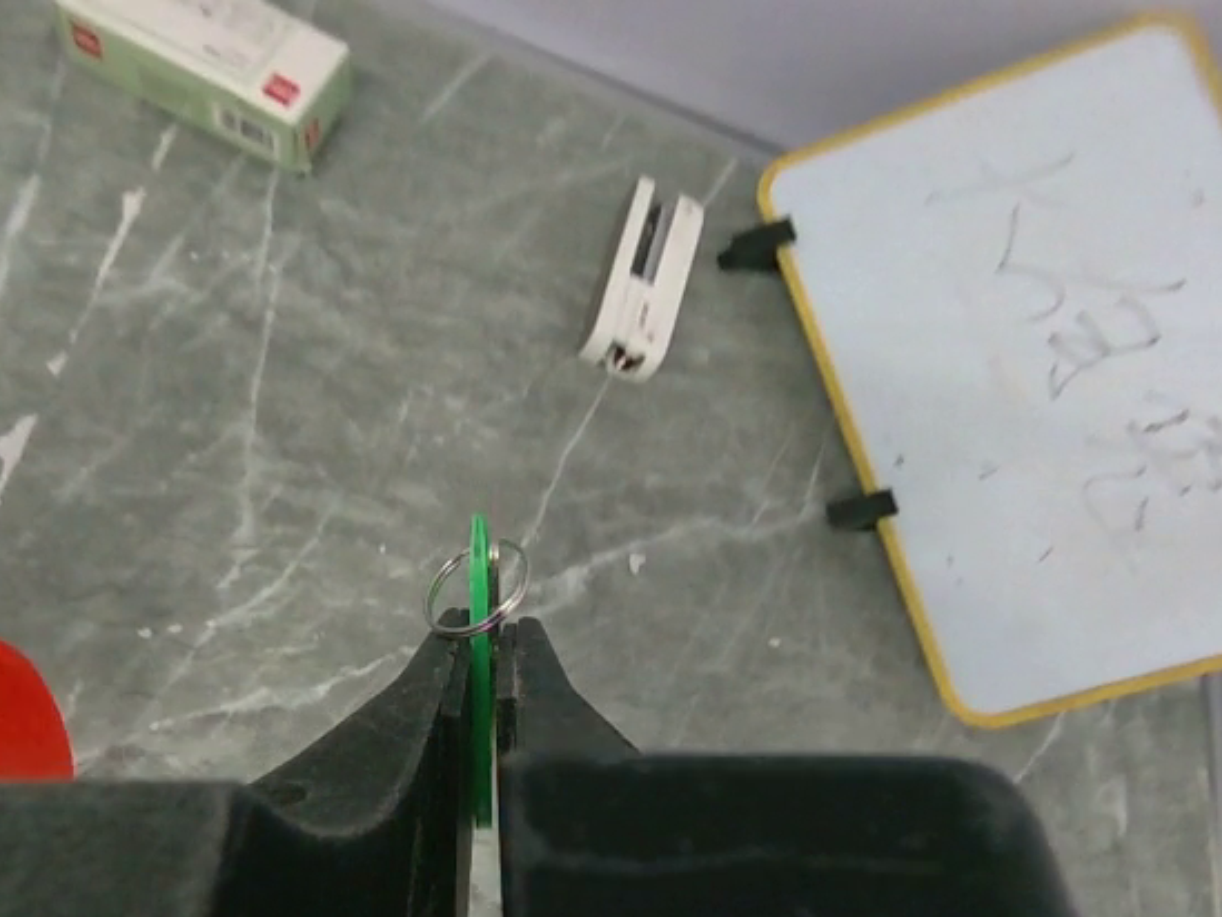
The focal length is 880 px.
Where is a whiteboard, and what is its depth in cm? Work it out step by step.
Location: (1007, 261)
Opposite edges: (968, 87), (1186, 677)
Span in pixels = sqrt((1186 - 968)**2 + (677 - 87)**2) = 629 px
Actual span ~ 29.8 cm
Depth = focal length * actual span / span in pixels = 880 * 29.8 / 629 = 41.7 cm
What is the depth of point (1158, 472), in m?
0.391
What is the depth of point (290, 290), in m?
0.392
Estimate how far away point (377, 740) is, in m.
0.091
